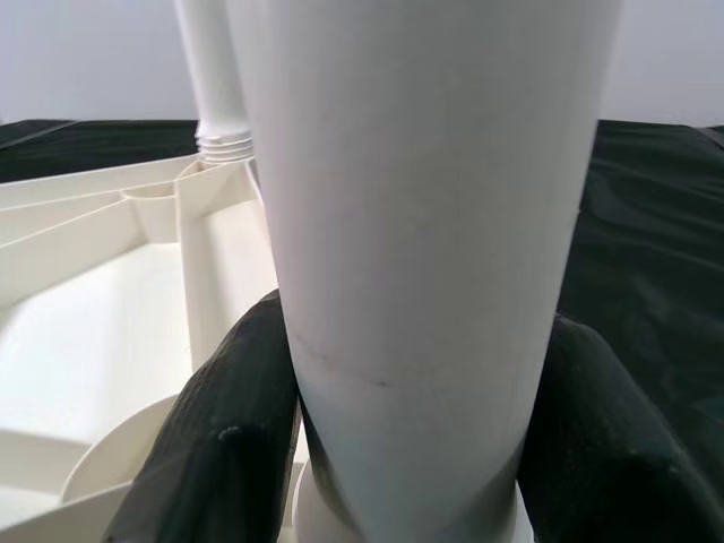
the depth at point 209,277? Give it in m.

Estimated at 0.27 m.

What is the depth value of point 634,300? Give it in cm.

24 cm, roughly.

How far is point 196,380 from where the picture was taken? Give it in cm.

6 cm from the camera.

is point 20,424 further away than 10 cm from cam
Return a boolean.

True

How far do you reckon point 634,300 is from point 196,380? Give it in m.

Around 0.25 m.

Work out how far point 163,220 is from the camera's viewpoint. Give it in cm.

Roughly 34 cm from the viewpoint.

